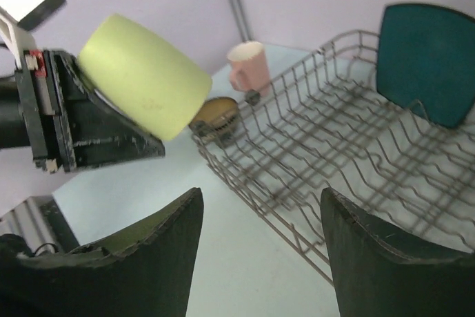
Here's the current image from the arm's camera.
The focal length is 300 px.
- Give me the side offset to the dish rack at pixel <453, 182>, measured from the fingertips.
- For the dish rack at pixel <453, 182>: 11.1 in right.
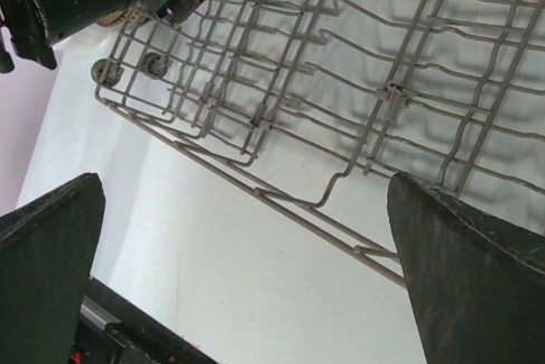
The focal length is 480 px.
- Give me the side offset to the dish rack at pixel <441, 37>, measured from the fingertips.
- For the dish rack at pixel <441, 37>: 5.8 in right.
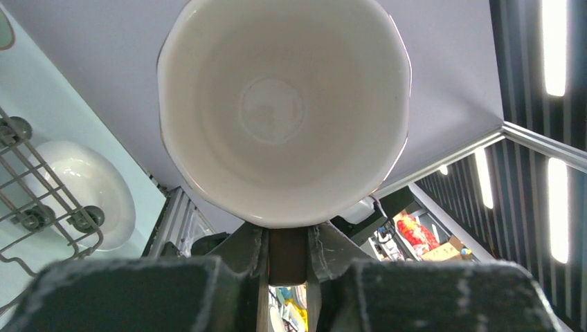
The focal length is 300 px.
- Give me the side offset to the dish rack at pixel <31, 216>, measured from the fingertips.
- For the dish rack at pixel <31, 216>: 11.9 in left.
